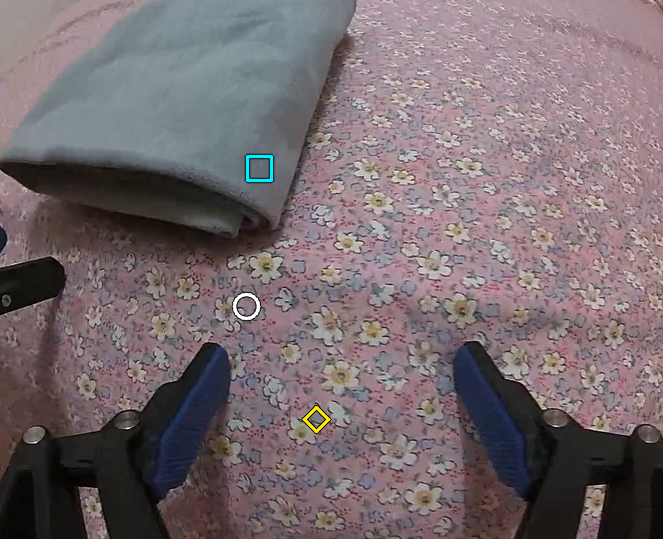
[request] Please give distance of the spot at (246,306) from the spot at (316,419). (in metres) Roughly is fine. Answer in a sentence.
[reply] They're about 0.05 m apart.
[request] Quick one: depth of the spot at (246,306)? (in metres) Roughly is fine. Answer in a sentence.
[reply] It's 0.14 m away.
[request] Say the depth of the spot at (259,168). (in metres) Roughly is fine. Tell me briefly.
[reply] 0.13 m, roughly.
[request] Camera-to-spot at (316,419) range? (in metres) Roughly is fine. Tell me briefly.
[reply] Maybe 0.12 m.
